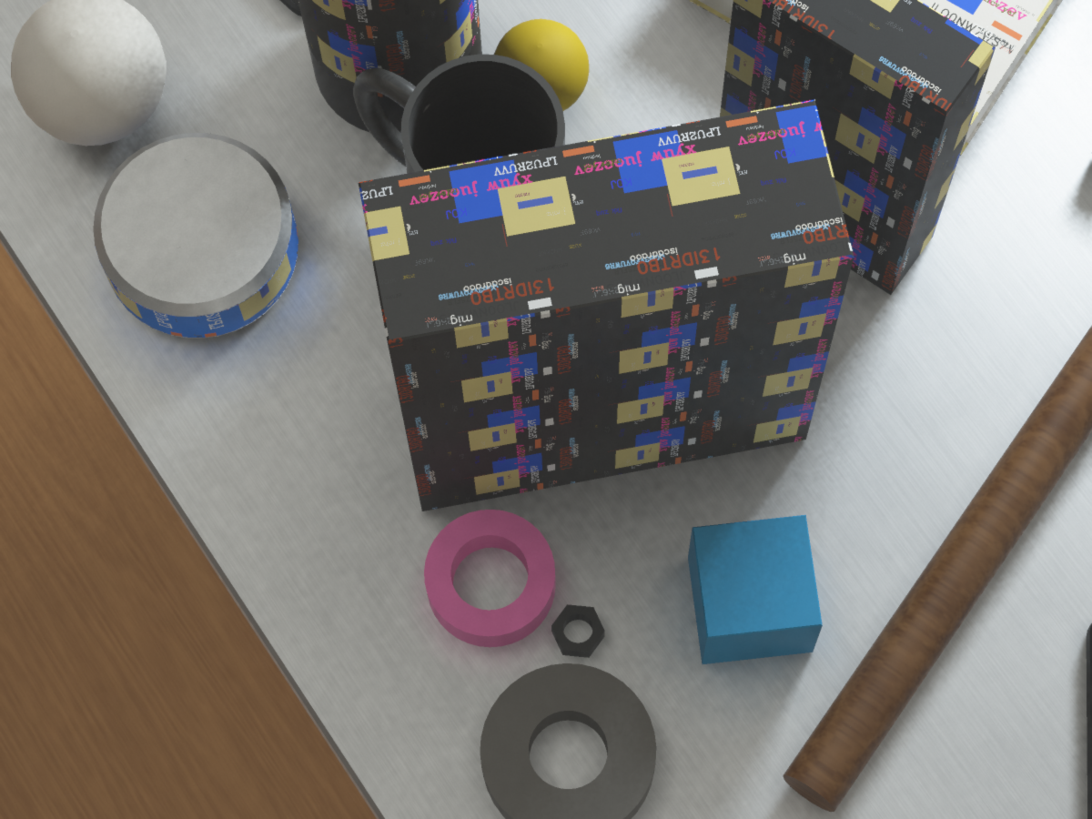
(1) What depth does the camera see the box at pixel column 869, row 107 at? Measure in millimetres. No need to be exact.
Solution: around 987 millimetres
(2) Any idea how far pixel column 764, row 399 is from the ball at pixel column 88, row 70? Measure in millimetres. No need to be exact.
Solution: around 319 millimetres
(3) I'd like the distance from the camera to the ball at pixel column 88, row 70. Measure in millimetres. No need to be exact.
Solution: around 1096 millimetres
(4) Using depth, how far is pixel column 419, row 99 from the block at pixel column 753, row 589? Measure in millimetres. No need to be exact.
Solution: around 238 millimetres
